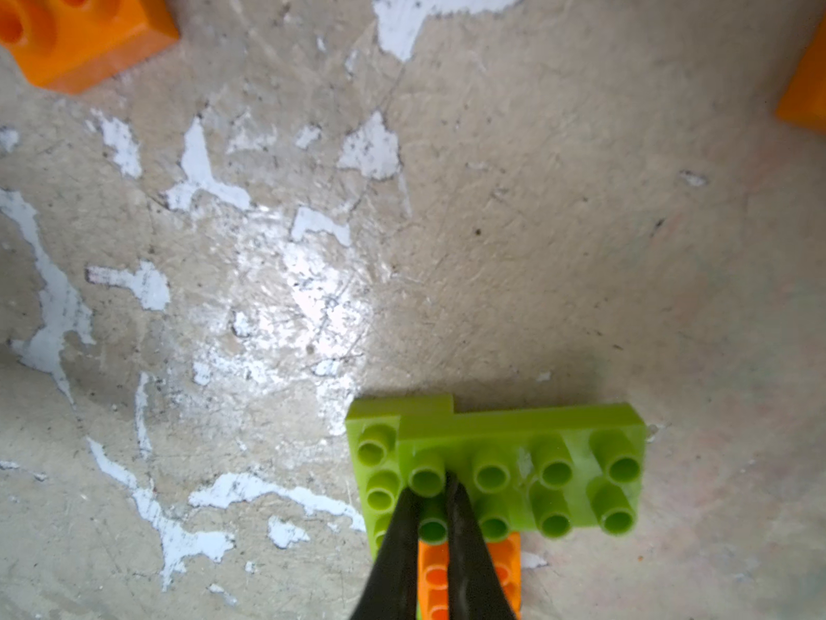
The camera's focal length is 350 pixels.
As seen by the hand camera, should the hand move up or down to line up on the lime green studded plastic brick at (554, 471)? Answer in a sentence.

It's up.

Horizontal alignment with the lime green studded plastic brick at (554, 471) requires moving which way, left or right? Tell me briefly.

Going by the photo, right.

